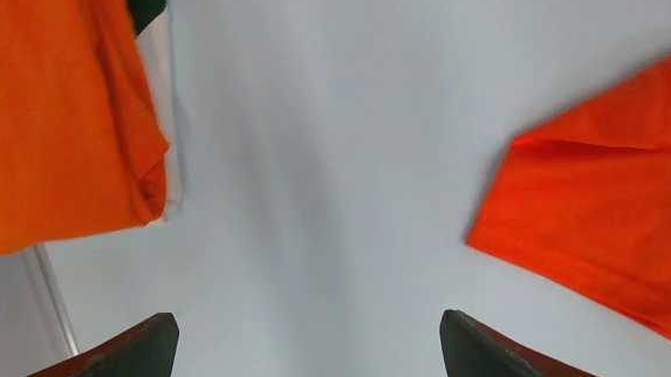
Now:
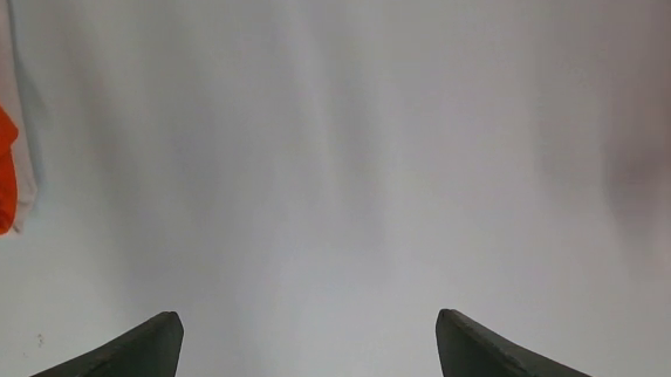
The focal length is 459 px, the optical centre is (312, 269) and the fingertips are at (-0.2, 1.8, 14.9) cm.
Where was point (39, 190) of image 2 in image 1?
[184, 191]
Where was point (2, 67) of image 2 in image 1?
[163, 99]
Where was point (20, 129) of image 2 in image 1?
[172, 144]
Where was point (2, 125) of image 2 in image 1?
[159, 141]
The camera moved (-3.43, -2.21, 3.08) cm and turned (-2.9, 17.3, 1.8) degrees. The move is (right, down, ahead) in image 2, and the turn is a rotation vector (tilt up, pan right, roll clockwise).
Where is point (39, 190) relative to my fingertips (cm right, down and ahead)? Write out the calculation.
Same point in image 1: (184, 191)
Lens distortion: small, but the parallax is too slight for a reliable depth
Depth ≈ 24.4 cm
Right of the camera ≈ -14.7 cm
Down from the camera ≈ -4.3 cm
Offset = (right, down, depth) - fingertips = (-14.7, -4.3, 24.4) - (-0.2, 1.8, 14.9) = (-14.5, -6.1, 9.5) cm
Would closing now pinch that exact spot? no
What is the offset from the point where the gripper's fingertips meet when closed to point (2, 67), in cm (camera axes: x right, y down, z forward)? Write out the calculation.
Same point in image 1: (163, 99)
Lens distortion: small, but the parallax is too slight for a reliable depth
Depth ≈ 21.8 cm
Right of the camera ≈ -14.9 cm
Down from the camera ≈ -9.7 cm
Offset = (right, down, depth) - fingertips = (-14.9, -9.7, 21.8) - (-0.2, 1.8, 14.9) = (-14.7, -11.5, 6.9) cm
Would closing now pinch that exact spot? no
